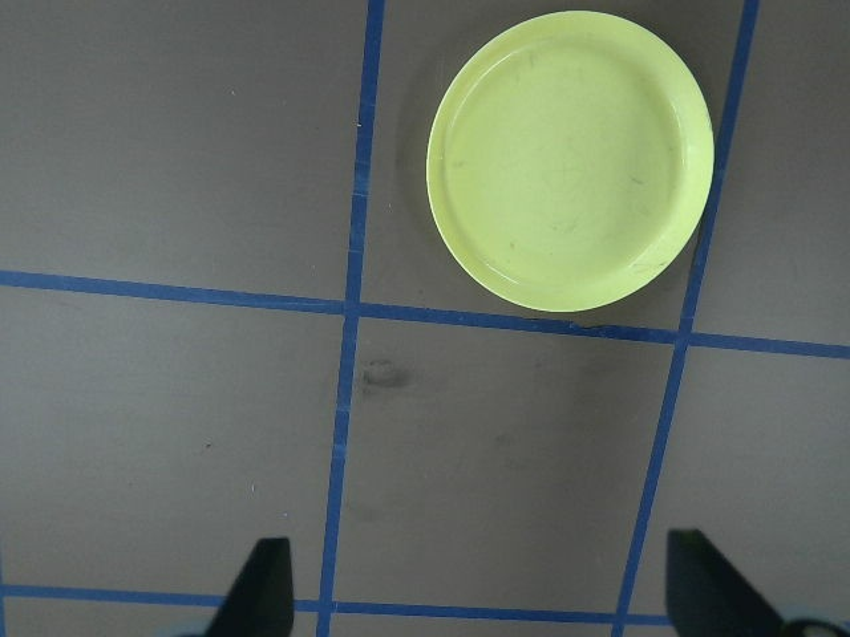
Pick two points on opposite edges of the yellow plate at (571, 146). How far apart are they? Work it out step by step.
Physical size ≈ 18.5 cm
Edge pixels: (426, 161), (712, 161)
Size in pixels = 712 − 426 = 286 px
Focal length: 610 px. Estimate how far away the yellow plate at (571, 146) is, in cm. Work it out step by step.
Distance from the camera = focal length × physical size / size in pixels = 610 × 18.5 / 286 = 39.5 cm
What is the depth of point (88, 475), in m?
0.44
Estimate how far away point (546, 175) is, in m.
0.40
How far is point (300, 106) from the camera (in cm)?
38.6
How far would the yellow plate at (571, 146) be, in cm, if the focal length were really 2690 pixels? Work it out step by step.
Distance from the camera = focal length × physical size / size in pixels = 2690 × 18.5 / 286 = 174.0 cm
